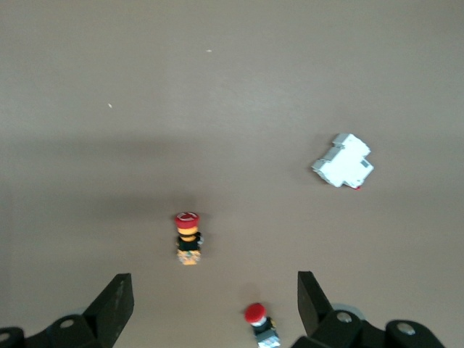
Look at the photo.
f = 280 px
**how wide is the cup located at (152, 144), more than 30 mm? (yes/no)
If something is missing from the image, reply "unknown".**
unknown

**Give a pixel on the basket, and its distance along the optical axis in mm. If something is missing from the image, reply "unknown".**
unknown

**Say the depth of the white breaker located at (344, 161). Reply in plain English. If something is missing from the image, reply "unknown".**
Relative to the camera, the white breaker located at (344, 161) sits at a depth of 428 mm.

